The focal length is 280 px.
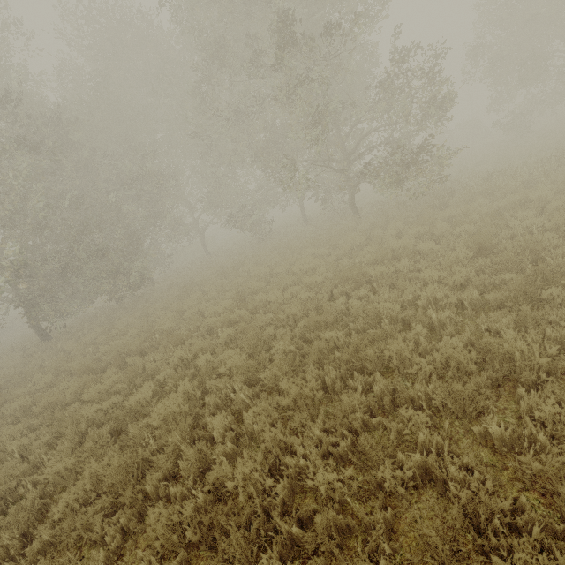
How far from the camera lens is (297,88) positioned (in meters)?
10.2

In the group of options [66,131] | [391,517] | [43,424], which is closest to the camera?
[391,517]

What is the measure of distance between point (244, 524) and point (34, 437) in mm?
6455

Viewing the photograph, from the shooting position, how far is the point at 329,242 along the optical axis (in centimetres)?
1328

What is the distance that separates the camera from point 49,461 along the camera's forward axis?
222 inches

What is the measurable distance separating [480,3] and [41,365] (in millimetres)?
32556

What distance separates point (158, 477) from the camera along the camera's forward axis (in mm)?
4223

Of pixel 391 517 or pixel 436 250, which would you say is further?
pixel 436 250

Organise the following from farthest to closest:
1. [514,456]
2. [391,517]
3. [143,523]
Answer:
[143,523]
[514,456]
[391,517]

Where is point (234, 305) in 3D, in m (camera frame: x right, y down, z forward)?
(-1.67, 0.78, 9.78)

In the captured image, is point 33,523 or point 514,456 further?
point 33,523

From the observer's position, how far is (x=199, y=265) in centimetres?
2108

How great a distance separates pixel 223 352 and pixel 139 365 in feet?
10.7

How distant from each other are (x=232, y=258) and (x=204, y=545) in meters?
17.2

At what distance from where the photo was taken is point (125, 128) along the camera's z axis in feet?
62.8

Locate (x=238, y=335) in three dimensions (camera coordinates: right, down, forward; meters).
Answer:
(-1.20, 1.44, 7.73)

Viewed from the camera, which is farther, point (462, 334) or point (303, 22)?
point (303, 22)

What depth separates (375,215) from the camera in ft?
49.6

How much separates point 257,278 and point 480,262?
874 centimetres

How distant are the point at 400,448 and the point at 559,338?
2.79 meters

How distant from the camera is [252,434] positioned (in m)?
4.34

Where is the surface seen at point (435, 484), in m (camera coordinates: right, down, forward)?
(1.61, 2.12, 2.97)

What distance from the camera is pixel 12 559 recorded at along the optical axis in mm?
4078
